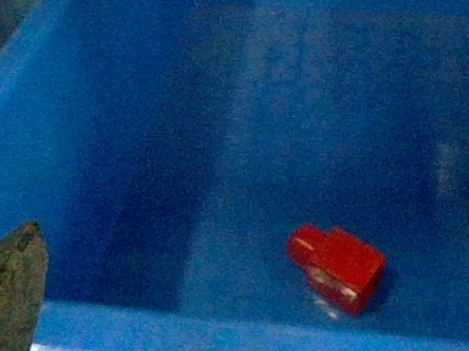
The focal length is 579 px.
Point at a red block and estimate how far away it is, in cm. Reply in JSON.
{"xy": [334, 266], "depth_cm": 34.6}
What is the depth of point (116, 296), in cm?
37.6
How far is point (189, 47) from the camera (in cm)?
57.5
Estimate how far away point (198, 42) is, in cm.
58.3
